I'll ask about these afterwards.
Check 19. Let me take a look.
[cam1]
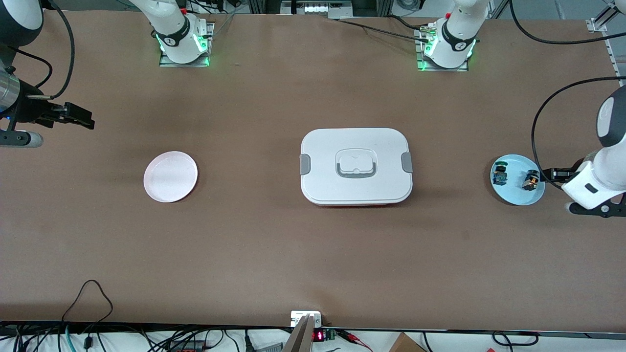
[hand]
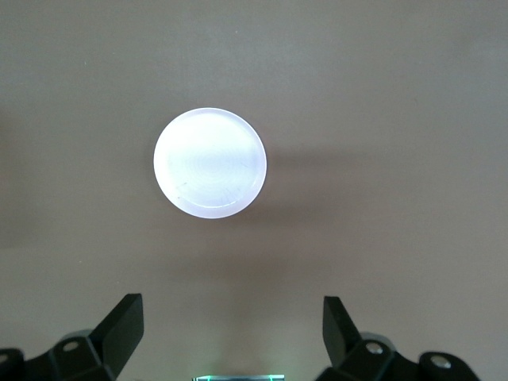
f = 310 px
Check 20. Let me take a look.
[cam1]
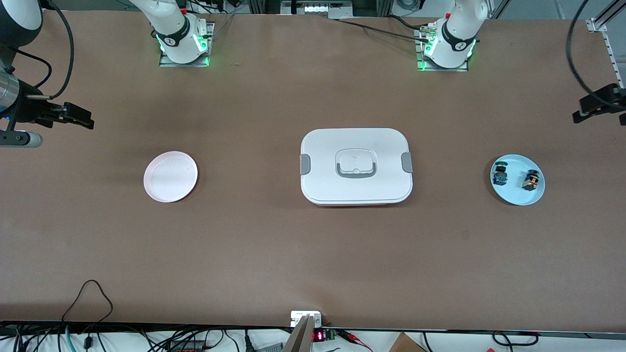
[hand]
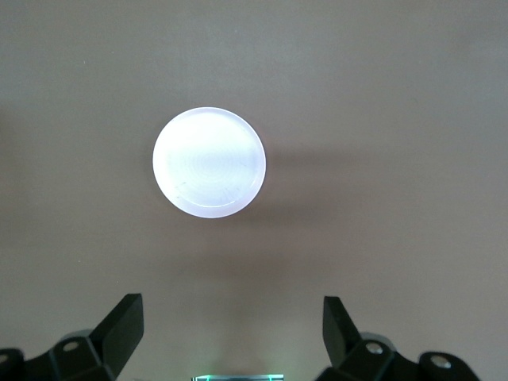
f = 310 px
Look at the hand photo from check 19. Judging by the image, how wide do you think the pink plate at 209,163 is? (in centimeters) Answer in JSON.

{"value_cm": 18.7}

